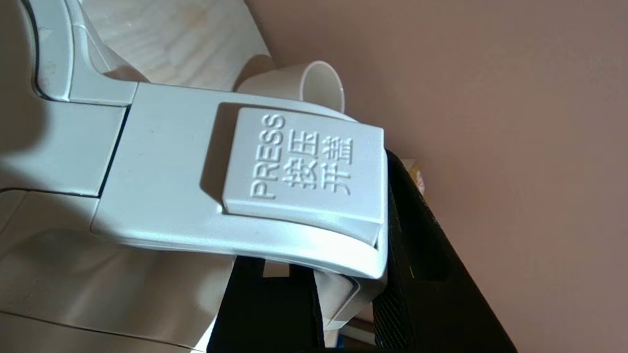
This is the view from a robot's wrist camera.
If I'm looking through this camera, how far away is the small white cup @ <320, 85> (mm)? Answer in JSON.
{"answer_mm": 413}
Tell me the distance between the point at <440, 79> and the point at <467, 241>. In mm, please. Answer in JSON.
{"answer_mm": 258}
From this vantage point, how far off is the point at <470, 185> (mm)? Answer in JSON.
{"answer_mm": 492}
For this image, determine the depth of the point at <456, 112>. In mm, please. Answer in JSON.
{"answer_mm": 429}
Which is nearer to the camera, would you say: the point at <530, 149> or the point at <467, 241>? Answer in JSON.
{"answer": "point at <530, 149>"}
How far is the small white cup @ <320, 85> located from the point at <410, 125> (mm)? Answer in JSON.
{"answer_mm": 125}
